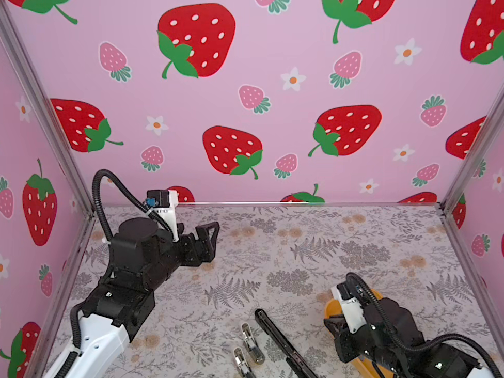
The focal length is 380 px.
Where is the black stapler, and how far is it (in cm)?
(299, 368), 87.3 cm
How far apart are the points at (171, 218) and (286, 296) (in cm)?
47.8
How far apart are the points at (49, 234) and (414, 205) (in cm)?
113.9
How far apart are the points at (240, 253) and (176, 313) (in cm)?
26.0
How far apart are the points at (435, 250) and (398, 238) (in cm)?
10.9
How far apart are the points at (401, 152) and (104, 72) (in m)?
0.851
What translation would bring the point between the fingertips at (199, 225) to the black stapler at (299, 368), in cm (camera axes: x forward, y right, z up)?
11.6, 21.7, -32.6
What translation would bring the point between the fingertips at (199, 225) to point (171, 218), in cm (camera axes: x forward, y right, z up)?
-10.0, -3.6, 0.8
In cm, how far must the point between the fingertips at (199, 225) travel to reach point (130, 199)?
17.7
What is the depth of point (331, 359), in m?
0.911
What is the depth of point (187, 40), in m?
0.887
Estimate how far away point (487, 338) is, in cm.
94.8
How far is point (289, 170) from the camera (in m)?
1.179
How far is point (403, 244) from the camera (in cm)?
113.9
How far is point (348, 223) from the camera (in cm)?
119.6
